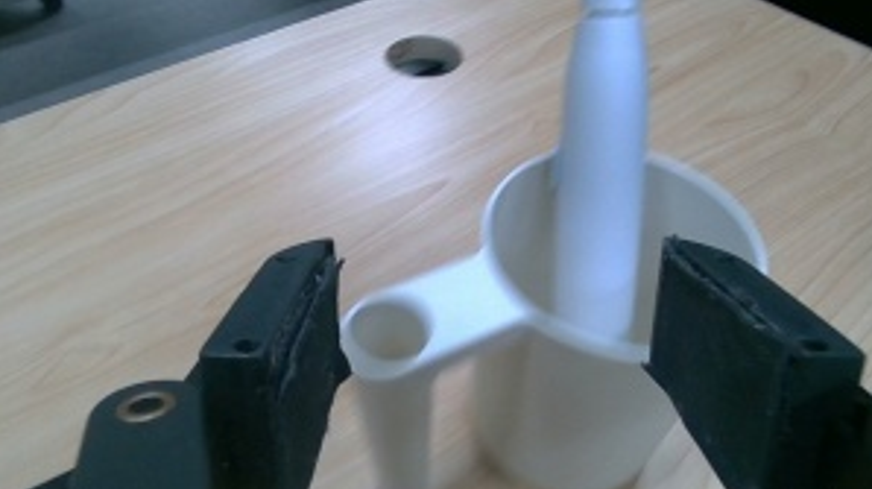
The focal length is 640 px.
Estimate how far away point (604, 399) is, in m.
0.160
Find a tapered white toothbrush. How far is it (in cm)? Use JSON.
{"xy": [601, 147], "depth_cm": 16.7}
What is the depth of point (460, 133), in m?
0.353
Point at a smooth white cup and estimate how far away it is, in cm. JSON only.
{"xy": [572, 399], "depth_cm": 16.5}
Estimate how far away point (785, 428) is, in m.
0.070
